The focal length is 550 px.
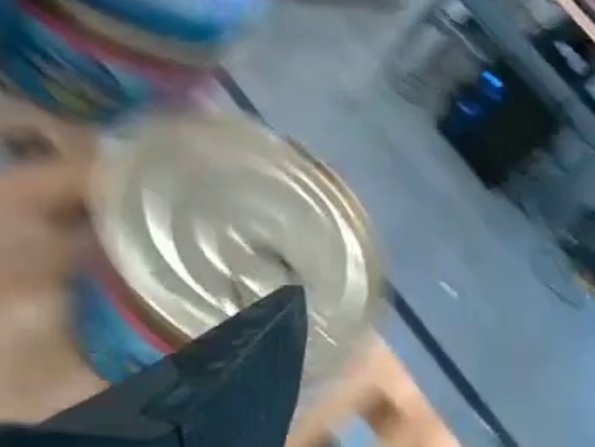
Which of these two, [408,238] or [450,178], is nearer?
[408,238]

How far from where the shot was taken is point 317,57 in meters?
2.48

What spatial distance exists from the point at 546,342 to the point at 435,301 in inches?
22.05

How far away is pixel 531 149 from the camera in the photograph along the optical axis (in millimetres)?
2421

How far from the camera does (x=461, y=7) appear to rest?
275.7cm

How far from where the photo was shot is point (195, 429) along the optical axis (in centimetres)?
6.7

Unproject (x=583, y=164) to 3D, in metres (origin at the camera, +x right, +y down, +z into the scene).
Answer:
(1.419, -0.294, 2.566)

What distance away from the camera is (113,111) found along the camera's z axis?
199 mm

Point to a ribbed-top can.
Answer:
[234,249]

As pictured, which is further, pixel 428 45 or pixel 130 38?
pixel 428 45

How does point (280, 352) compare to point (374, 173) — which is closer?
point (280, 352)

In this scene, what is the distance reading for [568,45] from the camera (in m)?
2.54

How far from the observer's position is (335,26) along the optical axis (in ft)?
9.09

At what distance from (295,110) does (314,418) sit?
2009 mm

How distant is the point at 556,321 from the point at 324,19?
1.79 meters

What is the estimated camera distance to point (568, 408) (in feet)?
6.15

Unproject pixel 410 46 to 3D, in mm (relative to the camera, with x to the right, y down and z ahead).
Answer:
(608, -955, 2939)

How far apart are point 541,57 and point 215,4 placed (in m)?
2.67
